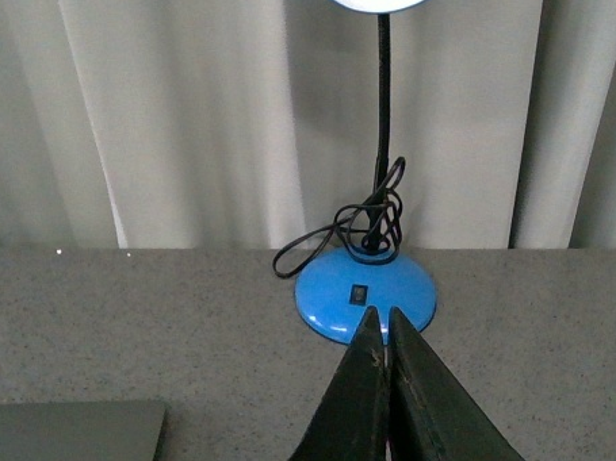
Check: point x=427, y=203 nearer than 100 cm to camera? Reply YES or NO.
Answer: YES.
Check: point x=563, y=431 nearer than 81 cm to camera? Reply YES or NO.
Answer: YES.
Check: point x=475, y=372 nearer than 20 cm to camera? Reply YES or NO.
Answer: NO.
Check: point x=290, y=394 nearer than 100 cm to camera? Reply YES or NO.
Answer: YES.
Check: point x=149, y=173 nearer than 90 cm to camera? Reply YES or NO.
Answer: YES.
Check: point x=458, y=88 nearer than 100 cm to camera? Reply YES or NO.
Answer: YES.
